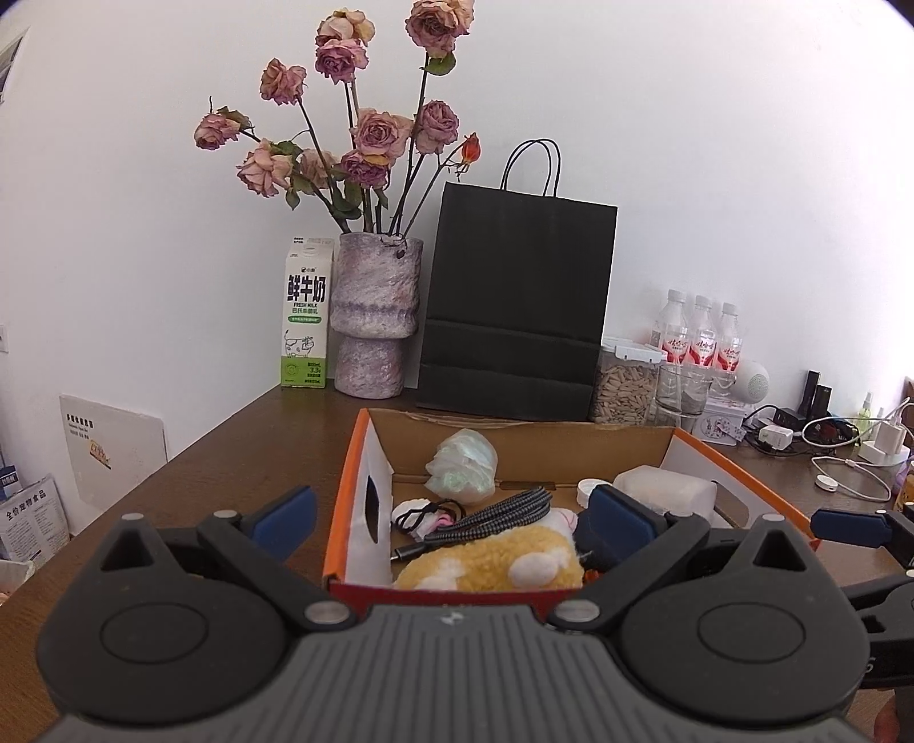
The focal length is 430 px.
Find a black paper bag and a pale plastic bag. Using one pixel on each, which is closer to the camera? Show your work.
Black paper bag: at (518, 287), depth ≈ 58.2 cm
Pale plastic bag: at (464, 463), depth ≈ 33.9 cm
Compare the depths: 33.9 < 58.2
Closer to the camera: pale plastic bag
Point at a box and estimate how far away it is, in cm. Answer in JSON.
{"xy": [392, 444], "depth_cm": 38.6}
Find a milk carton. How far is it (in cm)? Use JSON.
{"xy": [306, 308], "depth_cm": 61.3}
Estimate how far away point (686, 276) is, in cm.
66.9
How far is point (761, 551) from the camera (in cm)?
7.2
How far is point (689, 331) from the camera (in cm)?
65.4
